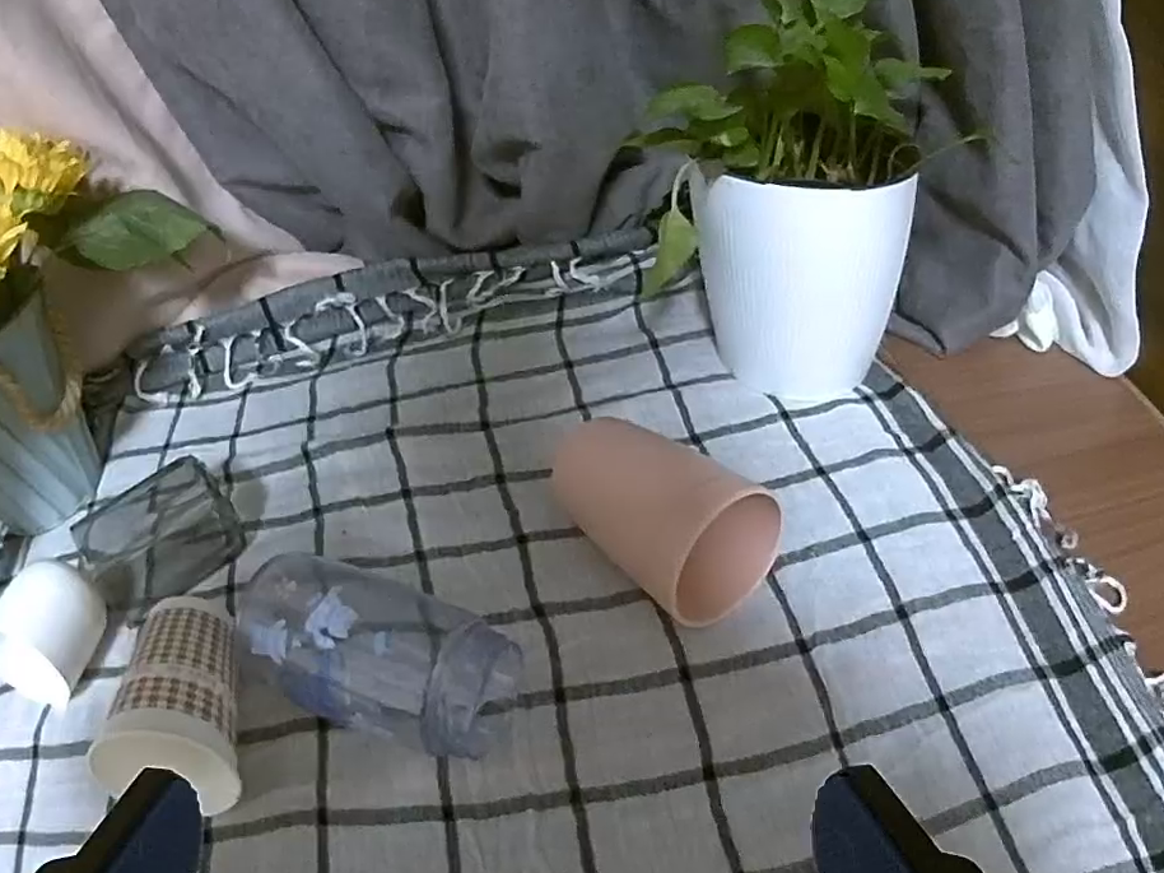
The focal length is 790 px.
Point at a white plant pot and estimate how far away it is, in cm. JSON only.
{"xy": [808, 278], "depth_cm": 40.7}
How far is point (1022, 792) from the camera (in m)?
0.286
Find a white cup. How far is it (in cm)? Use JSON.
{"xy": [43, 628], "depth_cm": 38.4}
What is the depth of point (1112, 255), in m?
0.412
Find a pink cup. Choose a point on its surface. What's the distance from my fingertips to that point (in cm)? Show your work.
Where the fingertips would meet: at (512, 770), depth ≈ 12.9 cm
Pink cup: at (667, 520), depth ≈ 34.7 cm
Ahead = object depth − fingertip depth = 34.7 − 12.9 = 21.8 cm
Right of the fingertips ≈ 7.2 cm
Down from the fingertips ≈ -5.1 cm
Distance = √(ahead² + right² + down²) = √(21.8² + 7.2² + (-5.1)²) = 23.5 cm
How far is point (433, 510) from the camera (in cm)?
46.7
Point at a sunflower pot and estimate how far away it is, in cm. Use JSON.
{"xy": [18, 437], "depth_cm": 46.7}
